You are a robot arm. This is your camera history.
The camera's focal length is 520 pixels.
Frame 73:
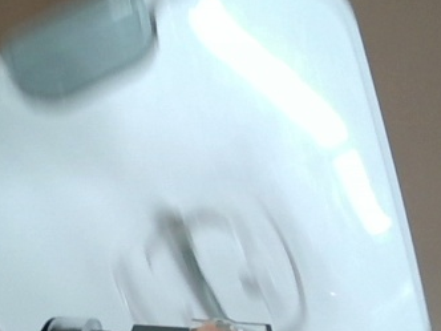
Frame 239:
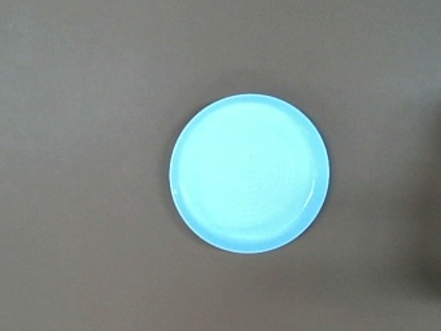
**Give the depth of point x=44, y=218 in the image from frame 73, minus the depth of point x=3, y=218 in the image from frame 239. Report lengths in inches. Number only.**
-14.5

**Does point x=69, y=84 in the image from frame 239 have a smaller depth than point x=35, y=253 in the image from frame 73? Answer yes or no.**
No.

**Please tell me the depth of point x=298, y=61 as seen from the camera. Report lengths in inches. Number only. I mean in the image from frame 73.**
9.7

